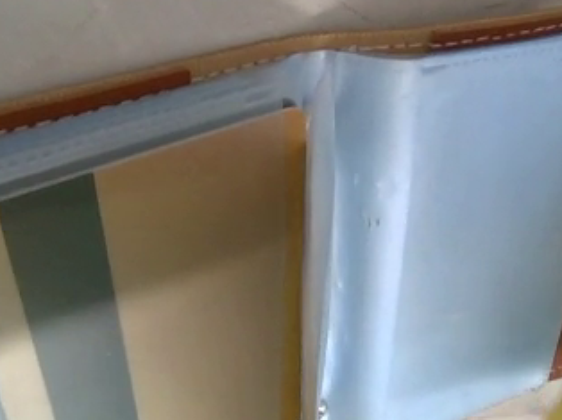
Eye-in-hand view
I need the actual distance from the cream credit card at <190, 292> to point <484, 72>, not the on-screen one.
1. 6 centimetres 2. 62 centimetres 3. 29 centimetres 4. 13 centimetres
1. 6 centimetres

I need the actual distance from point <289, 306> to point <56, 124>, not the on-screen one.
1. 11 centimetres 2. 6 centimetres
2. 6 centimetres

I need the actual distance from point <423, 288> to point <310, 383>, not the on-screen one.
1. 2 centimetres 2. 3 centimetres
2. 3 centimetres

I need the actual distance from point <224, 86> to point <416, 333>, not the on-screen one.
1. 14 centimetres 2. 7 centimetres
2. 7 centimetres

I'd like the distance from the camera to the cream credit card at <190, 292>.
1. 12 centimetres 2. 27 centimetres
1. 12 centimetres

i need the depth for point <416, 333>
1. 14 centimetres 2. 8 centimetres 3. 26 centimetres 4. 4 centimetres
1. 14 centimetres

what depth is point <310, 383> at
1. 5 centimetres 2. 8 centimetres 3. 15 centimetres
3. 15 centimetres

